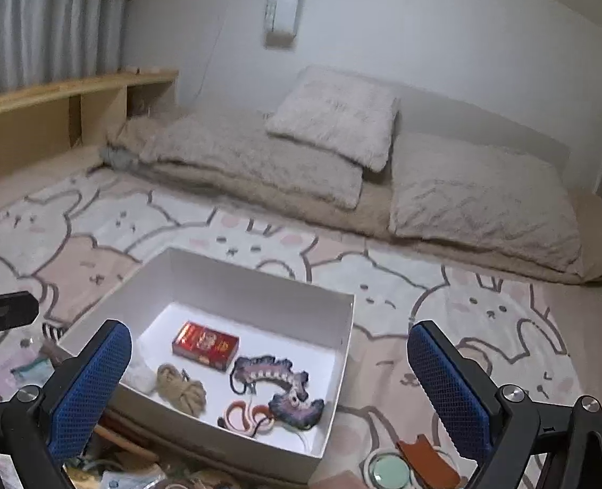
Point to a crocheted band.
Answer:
(268,374)

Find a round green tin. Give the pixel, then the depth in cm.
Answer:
(388, 475), 32.2 cm

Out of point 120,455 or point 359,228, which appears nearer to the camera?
point 120,455

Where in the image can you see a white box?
(335, 361)

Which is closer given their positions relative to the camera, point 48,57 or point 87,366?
point 87,366

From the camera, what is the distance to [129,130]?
0.944 metres

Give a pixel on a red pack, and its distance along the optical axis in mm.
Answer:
(206,345), 450 mm

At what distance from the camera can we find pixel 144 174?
914mm

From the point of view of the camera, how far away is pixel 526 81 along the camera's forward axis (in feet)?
3.043

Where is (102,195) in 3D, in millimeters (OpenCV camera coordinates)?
(-547, -134, 785)

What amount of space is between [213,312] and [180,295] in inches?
2.59

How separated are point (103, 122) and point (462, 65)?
53.06 inches

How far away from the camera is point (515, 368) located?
1.644ft

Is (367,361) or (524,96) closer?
(367,361)

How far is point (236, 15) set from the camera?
1.045 meters

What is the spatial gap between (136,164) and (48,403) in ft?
3.303

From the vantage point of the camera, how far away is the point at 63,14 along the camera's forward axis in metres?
0.739

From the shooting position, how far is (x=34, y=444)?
0.043 m

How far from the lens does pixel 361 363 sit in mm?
497

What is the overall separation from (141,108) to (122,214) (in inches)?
31.44

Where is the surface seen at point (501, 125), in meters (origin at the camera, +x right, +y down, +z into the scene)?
(0.783, -0.440, 1.032)
